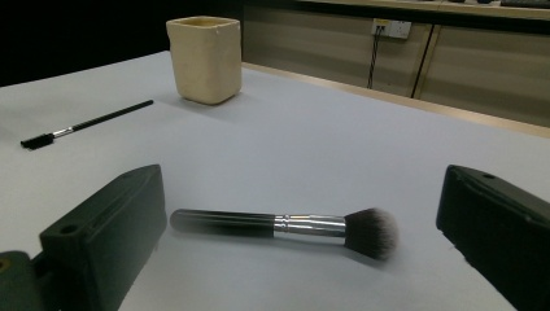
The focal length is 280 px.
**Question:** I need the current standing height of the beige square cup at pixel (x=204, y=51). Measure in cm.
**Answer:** 10.9 centimeters

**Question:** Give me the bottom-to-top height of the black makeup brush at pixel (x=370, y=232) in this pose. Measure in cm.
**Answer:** 2.6 centimeters

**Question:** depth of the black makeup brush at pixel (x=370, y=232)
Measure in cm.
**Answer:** 19.0 centimeters

